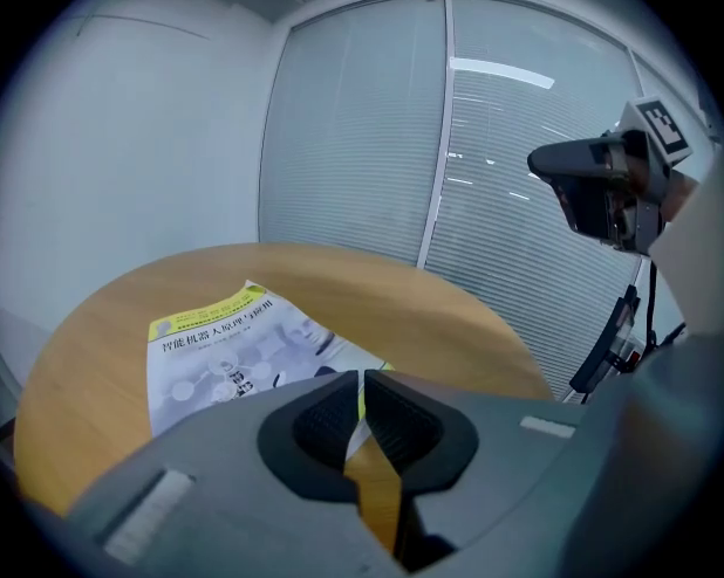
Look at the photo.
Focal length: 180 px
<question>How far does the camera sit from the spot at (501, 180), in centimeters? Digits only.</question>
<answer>51.7</answer>
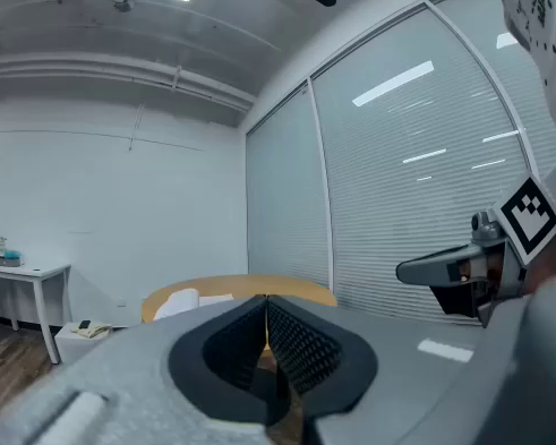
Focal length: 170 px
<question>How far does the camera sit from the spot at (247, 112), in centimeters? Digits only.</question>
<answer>213.3</answer>
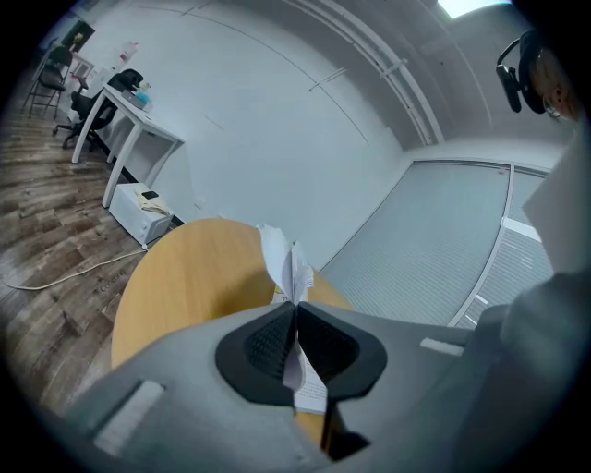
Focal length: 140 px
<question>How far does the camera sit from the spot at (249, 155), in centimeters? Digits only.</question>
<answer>122.1</answer>
